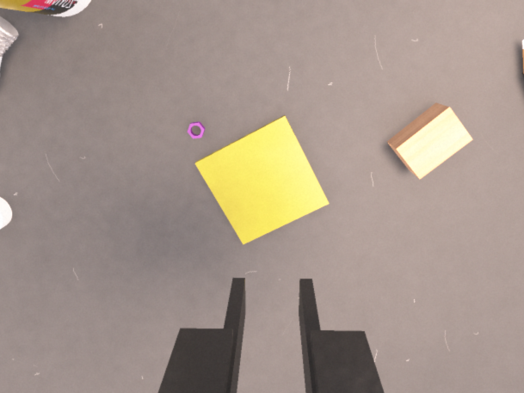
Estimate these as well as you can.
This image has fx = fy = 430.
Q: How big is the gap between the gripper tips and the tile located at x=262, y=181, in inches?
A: 5.6 in
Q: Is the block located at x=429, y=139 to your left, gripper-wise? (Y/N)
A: N
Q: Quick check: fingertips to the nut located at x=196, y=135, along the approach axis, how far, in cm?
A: 14.3 cm
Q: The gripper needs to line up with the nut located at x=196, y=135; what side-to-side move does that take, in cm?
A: left by 5.0 cm
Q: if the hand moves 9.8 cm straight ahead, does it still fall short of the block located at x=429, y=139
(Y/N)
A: Y
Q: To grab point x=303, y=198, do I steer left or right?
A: right
